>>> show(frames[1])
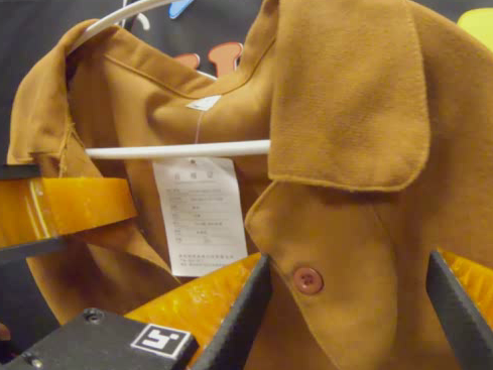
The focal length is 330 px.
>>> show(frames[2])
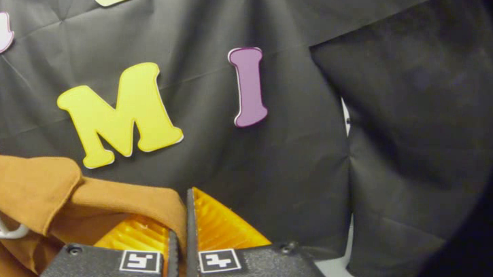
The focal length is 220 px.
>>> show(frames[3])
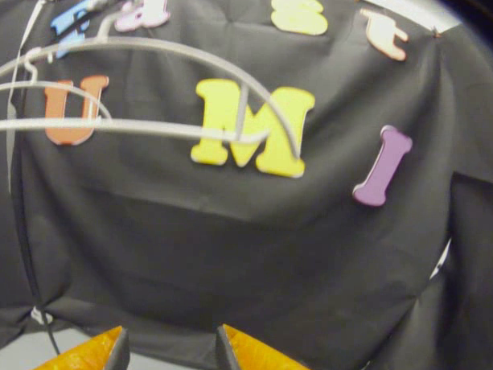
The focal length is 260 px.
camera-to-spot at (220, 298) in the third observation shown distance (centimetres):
86
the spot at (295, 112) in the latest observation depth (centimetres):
78
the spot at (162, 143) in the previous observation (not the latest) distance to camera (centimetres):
65
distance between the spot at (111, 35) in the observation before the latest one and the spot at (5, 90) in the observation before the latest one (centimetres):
47
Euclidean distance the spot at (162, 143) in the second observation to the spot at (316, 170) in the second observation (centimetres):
62
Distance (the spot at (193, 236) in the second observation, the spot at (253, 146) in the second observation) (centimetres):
69
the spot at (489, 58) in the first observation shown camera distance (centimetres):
10
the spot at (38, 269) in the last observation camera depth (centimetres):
76
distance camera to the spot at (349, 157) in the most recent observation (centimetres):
78
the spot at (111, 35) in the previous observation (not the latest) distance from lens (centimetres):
53
